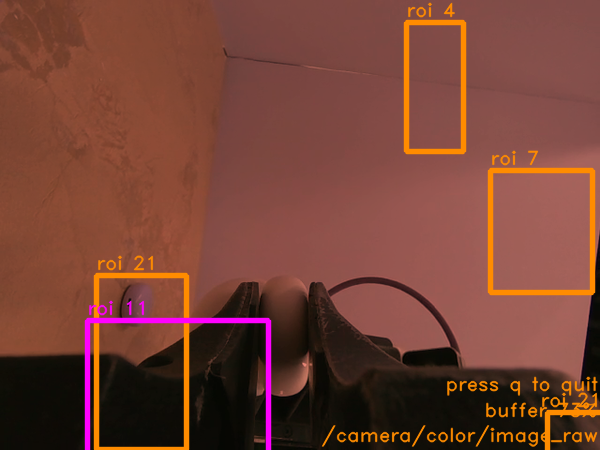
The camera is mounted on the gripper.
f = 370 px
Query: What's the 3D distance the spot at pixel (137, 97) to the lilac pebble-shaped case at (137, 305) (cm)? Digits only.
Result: 22.4
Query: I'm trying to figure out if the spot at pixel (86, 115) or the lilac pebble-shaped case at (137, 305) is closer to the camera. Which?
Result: spot at pixel (86, 115)
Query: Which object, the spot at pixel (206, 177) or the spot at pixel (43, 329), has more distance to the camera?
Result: spot at pixel (206, 177)
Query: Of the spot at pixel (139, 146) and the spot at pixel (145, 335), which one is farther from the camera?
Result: spot at pixel (145, 335)
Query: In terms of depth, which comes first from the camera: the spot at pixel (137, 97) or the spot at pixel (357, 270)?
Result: spot at pixel (137, 97)
